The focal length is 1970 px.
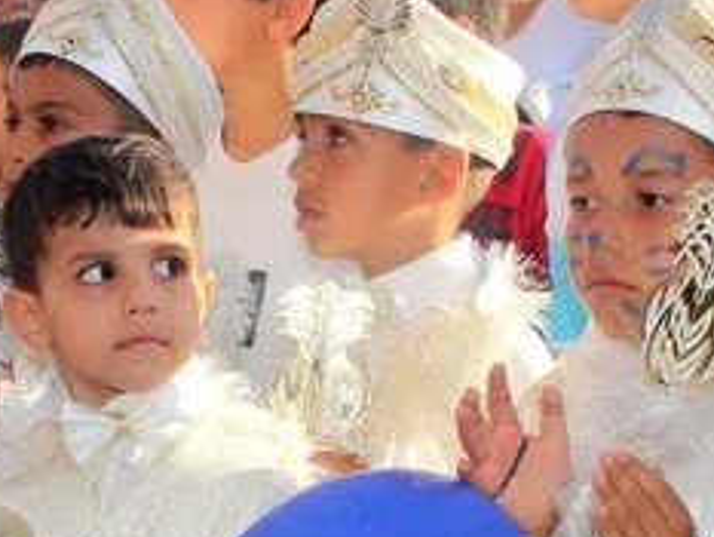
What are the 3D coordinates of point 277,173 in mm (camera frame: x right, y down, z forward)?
(-136, -161, 3364)

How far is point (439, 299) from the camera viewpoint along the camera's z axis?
2.79 meters

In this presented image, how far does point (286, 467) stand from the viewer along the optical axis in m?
2.51

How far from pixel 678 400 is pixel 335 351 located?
637 mm

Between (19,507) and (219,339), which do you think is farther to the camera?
(219,339)

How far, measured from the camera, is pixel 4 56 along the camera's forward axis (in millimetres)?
3973

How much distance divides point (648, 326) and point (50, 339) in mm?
856

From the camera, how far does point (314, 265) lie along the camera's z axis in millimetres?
3086

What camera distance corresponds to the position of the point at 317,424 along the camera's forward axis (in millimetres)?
2645

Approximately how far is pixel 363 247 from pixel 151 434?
59 centimetres

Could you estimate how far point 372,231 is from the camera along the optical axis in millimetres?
2928

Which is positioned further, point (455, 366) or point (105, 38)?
point (105, 38)

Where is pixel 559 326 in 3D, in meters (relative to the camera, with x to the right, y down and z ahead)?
(0.32, 0.09, 3.18)

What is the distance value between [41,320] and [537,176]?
1204 mm

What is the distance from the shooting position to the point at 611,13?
3.41 metres

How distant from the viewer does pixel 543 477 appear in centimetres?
207

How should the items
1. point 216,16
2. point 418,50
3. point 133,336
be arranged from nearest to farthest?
point 133,336 < point 418,50 < point 216,16

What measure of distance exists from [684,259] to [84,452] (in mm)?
835

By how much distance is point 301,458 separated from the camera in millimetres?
2540

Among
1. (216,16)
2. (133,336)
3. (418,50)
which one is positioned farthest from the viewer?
(216,16)

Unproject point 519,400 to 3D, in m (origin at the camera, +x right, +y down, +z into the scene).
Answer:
(0.21, 0.17, 2.55)

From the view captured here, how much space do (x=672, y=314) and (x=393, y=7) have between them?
99 cm

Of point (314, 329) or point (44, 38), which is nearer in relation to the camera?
point (314, 329)
